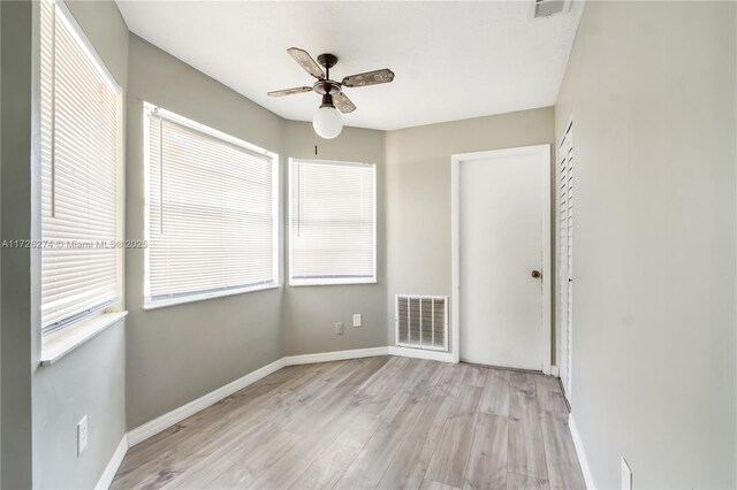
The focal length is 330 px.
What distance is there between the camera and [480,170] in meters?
3.47

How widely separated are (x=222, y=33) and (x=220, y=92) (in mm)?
710

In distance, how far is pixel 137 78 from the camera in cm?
213

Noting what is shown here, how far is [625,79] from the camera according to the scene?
120 centimetres

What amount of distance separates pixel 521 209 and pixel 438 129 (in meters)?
1.21

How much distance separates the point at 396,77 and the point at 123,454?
10.2 feet

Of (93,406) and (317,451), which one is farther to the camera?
(317,451)

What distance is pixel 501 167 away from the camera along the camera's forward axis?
3389 millimetres

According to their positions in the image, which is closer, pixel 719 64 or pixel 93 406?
pixel 719 64

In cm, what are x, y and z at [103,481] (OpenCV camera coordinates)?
(-134, 119, 169)

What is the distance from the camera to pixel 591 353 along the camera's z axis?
1745mm

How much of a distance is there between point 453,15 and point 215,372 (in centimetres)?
300

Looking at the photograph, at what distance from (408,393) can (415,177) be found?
7.22 feet

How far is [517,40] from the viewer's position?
214 centimetres

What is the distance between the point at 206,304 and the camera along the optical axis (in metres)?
2.63

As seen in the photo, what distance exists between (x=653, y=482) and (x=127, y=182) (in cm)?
279

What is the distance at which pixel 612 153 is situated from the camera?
1.38 m

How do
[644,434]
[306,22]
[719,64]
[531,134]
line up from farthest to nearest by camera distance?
[531,134], [306,22], [644,434], [719,64]

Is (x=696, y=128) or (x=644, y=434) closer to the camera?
(x=696, y=128)

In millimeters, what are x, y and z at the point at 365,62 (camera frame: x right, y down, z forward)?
(-21, -1304, 2391)

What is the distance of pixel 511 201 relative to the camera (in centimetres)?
334

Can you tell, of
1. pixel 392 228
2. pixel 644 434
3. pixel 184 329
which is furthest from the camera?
pixel 392 228

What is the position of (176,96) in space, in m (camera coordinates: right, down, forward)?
(-1.36, -1.06, 2.38)
